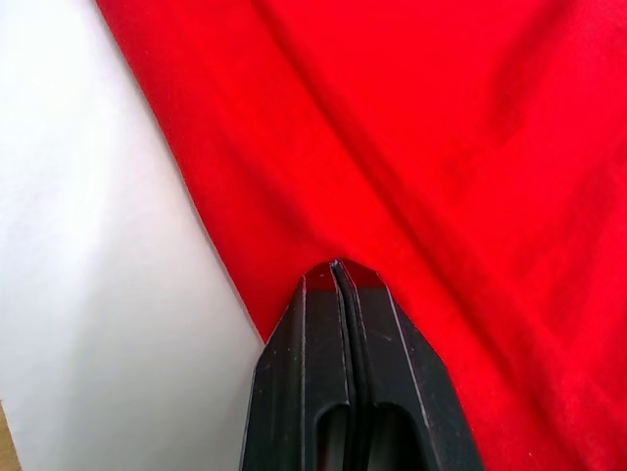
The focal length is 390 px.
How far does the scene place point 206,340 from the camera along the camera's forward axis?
0.091m

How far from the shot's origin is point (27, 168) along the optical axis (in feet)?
0.346

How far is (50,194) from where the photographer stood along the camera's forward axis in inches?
4.09

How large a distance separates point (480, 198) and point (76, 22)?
0.455 ft

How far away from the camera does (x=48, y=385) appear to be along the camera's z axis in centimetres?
8.7

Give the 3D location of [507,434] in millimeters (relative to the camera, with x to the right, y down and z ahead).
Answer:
(42, 43, 82)

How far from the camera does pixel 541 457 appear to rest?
0.080 meters

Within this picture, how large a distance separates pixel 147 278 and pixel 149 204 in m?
0.020

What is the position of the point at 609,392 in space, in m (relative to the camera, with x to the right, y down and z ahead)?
(0.067, 0.036, 0.085)

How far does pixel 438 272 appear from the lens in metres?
0.096

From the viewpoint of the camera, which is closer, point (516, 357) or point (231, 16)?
point (516, 357)

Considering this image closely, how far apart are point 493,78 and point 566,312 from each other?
7.7 cm

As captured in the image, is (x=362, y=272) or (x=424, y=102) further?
(x=424, y=102)

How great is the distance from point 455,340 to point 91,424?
89mm

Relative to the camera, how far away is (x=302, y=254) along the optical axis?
96 millimetres

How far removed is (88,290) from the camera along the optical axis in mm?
96

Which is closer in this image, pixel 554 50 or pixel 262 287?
pixel 262 287

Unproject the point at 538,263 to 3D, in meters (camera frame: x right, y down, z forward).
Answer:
(0.058, 0.008, 0.099)

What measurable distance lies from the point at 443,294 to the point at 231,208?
0.058m

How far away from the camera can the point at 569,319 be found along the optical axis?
0.092m

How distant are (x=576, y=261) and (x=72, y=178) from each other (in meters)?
0.139
